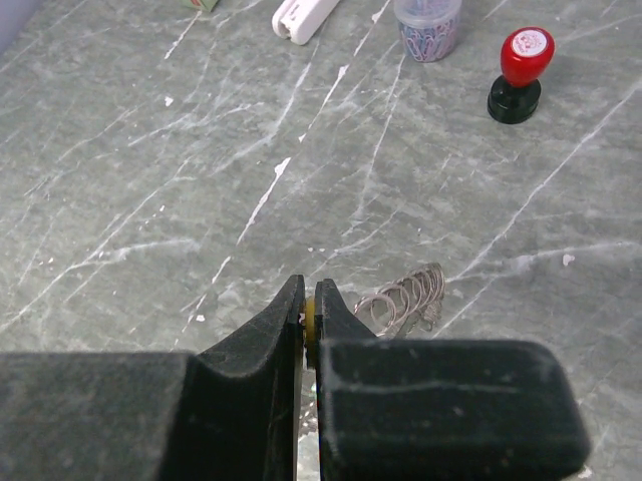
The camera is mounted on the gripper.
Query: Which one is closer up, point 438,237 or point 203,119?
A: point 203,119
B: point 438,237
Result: B
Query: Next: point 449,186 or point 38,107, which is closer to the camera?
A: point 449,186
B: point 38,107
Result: A
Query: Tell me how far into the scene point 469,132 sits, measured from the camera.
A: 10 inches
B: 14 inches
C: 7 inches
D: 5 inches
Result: B
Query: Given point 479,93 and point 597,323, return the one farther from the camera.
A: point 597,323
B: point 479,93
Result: B
